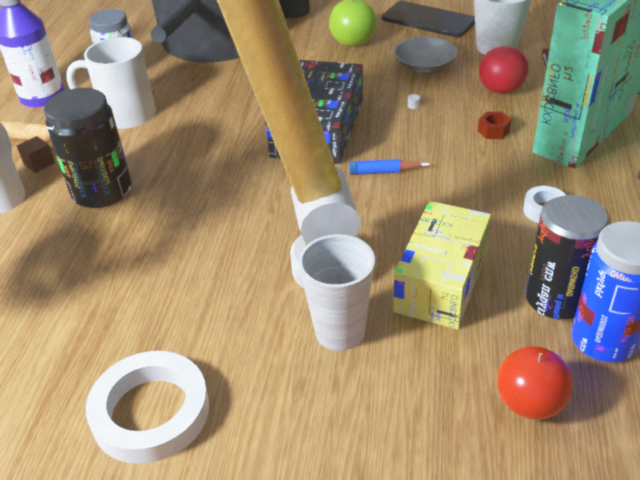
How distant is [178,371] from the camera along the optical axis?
745 millimetres

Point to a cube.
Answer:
[35,154]

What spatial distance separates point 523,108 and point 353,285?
528 mm

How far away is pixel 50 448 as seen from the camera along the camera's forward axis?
2.345 feet

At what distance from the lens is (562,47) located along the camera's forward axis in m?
0.91

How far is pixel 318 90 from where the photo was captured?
1.05m

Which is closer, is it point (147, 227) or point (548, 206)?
point (548, 206)

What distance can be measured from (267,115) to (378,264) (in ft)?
0.82

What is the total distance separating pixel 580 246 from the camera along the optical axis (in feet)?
2.38

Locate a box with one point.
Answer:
(588,77)

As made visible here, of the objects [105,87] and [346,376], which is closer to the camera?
[346,376]

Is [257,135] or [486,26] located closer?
[257,135]

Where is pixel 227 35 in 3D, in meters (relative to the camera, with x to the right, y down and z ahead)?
(-0.149, -0.329, 1.223)

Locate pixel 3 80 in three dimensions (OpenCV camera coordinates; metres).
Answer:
(-0.516, -0.260, 1.240)

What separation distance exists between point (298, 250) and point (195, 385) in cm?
19.9

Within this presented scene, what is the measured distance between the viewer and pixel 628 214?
92.0 cm

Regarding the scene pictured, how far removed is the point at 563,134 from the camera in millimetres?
973

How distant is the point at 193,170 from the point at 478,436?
534 mm

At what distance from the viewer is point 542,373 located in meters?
0.68
